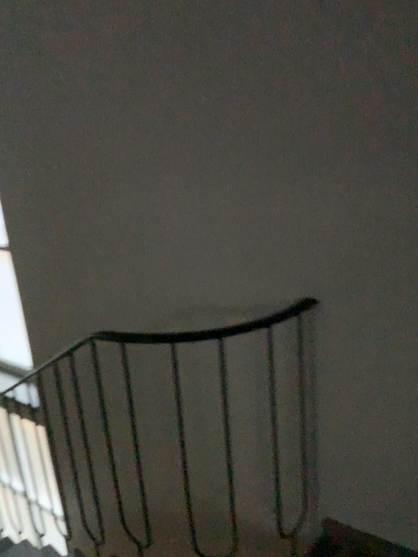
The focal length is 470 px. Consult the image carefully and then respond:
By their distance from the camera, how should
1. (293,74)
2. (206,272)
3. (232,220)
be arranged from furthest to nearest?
1. (206,272)
2. (232,220)
3. (293,74)

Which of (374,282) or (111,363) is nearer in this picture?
(374,282)

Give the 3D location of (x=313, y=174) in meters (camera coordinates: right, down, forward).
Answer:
(0.32, -0.30, 1.40)

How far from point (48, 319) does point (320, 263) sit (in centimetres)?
154

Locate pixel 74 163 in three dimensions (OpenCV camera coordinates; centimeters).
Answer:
(-58, -47, 201)

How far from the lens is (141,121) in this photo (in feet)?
5.68

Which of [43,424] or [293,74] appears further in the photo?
[43,424]

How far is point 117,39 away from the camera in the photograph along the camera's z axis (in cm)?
169

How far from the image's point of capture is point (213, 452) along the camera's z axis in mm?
1979

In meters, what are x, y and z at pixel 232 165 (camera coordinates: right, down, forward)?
(0.08, -0.36, 1.56)

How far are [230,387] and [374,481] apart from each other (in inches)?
23.3

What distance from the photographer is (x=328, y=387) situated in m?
1.57

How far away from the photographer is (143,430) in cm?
214

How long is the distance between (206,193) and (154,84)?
43 centimetres

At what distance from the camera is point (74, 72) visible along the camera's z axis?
6.10ft

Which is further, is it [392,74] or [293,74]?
[293,74]

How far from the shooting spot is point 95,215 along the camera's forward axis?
2.02 metres

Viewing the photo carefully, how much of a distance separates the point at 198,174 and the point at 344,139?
532mm

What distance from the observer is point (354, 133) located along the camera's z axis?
130cm

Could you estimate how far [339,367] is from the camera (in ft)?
5.01

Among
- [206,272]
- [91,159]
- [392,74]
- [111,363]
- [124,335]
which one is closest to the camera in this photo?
[392,74]

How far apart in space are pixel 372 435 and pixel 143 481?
3.88 feet

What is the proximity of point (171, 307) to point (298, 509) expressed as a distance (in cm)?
92
